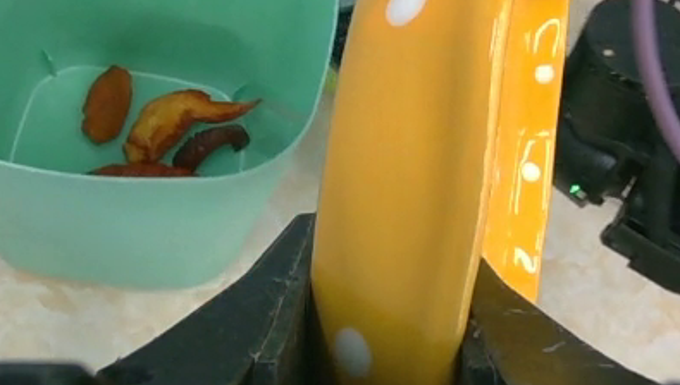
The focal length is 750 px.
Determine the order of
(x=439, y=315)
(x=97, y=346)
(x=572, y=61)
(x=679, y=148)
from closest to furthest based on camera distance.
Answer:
(x=439, y=315) < (x=679, y=148) < (x=572, y=61) < (x=97, y=346)

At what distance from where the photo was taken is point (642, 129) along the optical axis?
348mm

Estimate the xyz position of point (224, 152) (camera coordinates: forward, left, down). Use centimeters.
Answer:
(58.1, 8.9, -3.2)

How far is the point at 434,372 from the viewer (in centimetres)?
9.7

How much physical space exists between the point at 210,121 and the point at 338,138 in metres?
0.471

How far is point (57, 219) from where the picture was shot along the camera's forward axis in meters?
0.393

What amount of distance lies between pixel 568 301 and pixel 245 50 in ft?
1.099

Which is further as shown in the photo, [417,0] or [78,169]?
[78,169]

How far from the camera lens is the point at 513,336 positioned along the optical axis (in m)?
0.088

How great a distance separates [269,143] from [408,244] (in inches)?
19.24

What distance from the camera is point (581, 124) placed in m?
0.363

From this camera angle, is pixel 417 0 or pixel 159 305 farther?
pixel 159 305

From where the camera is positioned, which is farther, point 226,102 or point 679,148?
point 226,102

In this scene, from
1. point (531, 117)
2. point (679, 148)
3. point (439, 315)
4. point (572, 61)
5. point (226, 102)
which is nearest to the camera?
point (439, 315)

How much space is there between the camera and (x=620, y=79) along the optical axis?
1.065 feet

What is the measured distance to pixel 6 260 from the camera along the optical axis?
51.7cm

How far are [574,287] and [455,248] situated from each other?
1.857 feet

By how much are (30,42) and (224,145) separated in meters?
0.153

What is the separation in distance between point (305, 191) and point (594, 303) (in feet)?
0.858

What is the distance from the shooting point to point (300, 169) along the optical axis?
1.988 ft

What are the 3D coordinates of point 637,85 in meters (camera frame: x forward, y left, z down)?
(0.323, -0.133, -0.048)

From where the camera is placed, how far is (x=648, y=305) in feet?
2.086

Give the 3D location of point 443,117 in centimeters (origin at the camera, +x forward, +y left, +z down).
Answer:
(9.6, -1.3, -1.0)
